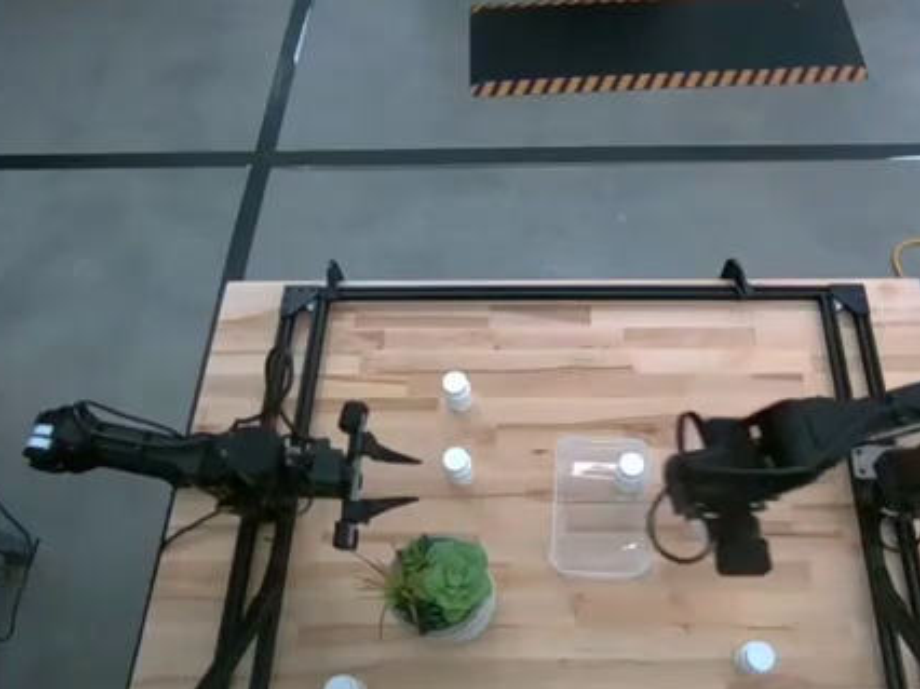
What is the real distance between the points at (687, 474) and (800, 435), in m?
0.112
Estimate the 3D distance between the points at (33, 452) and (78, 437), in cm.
7.0
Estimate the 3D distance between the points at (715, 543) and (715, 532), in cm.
3.0
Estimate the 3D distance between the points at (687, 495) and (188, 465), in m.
0.606
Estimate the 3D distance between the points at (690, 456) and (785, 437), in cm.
9.1
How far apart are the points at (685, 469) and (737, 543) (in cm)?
14.9
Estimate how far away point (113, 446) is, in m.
0.841
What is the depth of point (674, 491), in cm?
70.7
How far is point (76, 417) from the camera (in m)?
0.843
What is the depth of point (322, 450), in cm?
81.8
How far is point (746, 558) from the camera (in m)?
0.760
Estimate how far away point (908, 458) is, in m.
0.878
